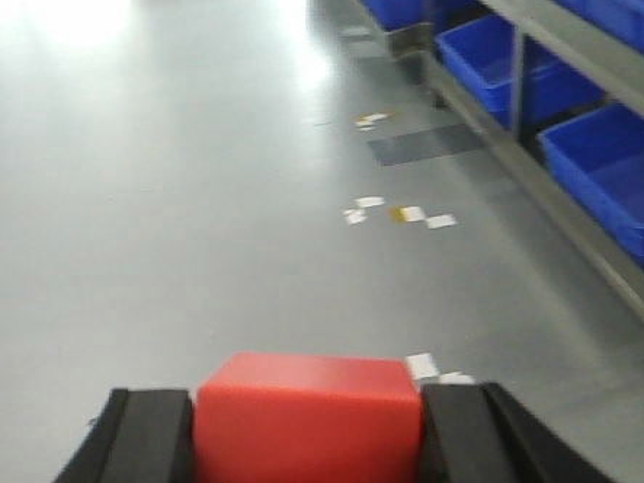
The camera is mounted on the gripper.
Q: Identify the one closer to the camera: the point at (351, 316) or the point at (441, 208).
A: The point at (351, 316)
Q: I need to know if the point at (159, 364) is closer than 4 meters to the camera. (Y/N)
A: Y
Q: Is the point at (98, 28) set back farther from the camera than the point at (348, 185)? (Y/N)
A: Y
